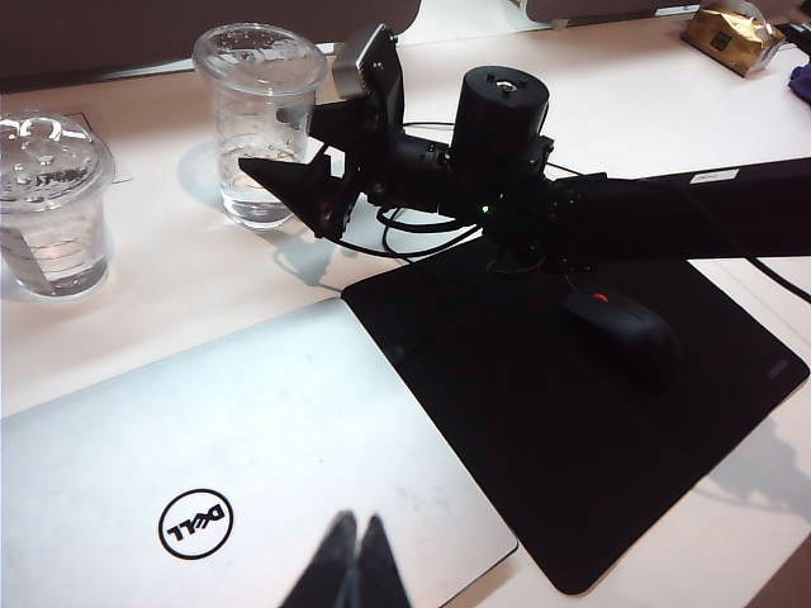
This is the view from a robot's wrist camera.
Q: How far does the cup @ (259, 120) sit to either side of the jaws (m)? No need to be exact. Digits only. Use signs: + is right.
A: -0.11
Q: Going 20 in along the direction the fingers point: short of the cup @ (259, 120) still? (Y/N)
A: N
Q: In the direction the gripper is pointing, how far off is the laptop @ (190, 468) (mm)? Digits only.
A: 195
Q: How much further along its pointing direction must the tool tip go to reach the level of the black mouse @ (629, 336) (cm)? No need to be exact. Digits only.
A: 35
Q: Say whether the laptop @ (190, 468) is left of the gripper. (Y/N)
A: Y
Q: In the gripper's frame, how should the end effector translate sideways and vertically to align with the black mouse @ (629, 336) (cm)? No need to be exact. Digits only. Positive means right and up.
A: [19, -18]
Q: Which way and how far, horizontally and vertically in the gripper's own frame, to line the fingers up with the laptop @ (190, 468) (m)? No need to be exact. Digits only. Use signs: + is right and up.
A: [-0.13, -0.18]
